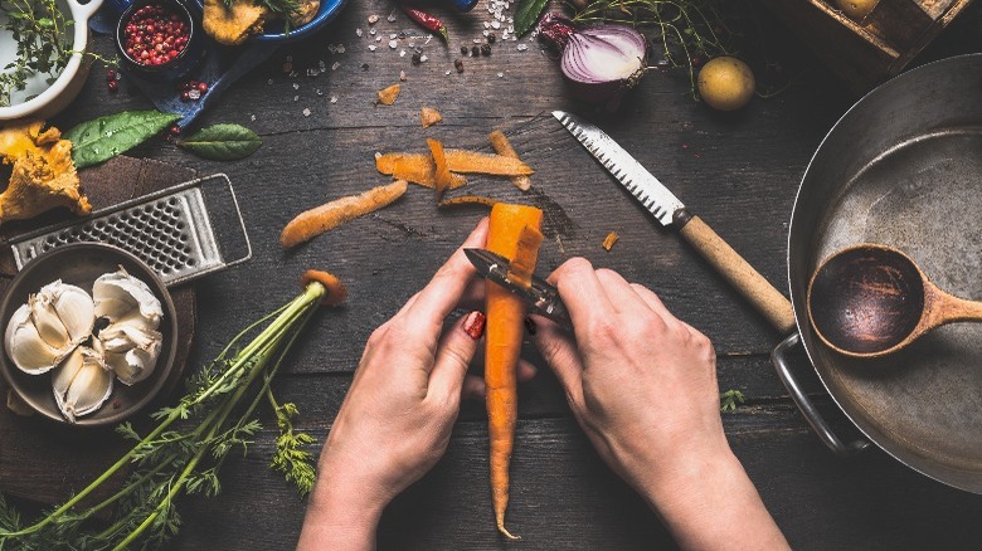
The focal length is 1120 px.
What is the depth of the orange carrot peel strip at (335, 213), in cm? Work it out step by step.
Edge pixels: (279, 238), (406, 181)
Actual size: about 9.9 cm
Size in the image = sqrt((406 - 279)^2 + (238 - 181)^2) = 139 px
Distance = focal length * actual size / size in the image = 1120 * 9.9 / 139 = 79.8 cm
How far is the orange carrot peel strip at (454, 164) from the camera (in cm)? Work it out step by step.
Edge pixels: (374, 162), (524, 163)
Actual size: about 10.6 cm
Size in the image = sqrt((524 - 374)^2 + (163 - 162)^2) = 150 px
Distance = focal length * actual size / size in the image = 1120 * 10.6 / 150 = 79.1 cm
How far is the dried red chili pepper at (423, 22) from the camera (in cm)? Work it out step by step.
Edge pixels: (402, 7), (449, 37)
Actual size: about 4.0 cm
Size in the image = sqrt((449 - 402)^2 + (37 - 7)^2) = 56 px
Distance = focal length * actual size / size in the image = 1120 * 4.0 / 56 = 80.0 cm
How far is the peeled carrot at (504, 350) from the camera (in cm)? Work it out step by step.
Edge pixels: (527, 206), (497, 529)
Actual size: about 21.4 cm
Size in the image = sqrt((527 - 497)^2 + (529 - 206)^2) = 324 px
Distance = focal length * actual size / size in the image = 1120 * 21.4 / 324 = 74.0 cm
